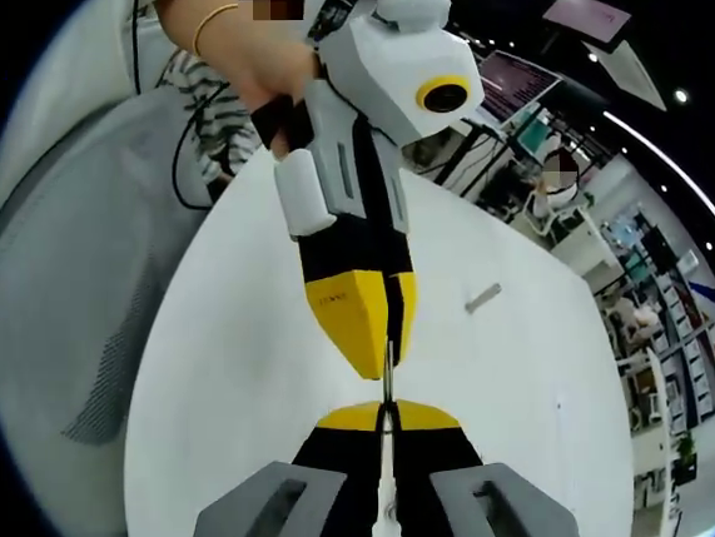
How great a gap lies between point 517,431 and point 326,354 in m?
0.281

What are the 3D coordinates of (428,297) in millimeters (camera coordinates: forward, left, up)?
(343, -95, -38)

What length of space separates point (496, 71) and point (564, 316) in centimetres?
72.3

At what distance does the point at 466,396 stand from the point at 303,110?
0.316 metres

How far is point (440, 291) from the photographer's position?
0.360 metres

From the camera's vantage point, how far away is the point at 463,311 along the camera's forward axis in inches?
13.99

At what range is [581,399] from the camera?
13.99 inches

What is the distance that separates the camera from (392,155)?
150 millimetres

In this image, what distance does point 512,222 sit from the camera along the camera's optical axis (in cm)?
206.7

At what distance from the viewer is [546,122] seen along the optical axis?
1.249 metres

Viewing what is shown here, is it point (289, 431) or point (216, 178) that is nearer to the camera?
point (289, 431)

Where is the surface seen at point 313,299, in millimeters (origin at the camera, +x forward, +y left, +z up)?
(104, 17, -12)

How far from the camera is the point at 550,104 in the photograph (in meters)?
1.207

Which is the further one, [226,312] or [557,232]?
[557,232]

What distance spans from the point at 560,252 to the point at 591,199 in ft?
4.294

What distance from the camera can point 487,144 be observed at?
1.669 m
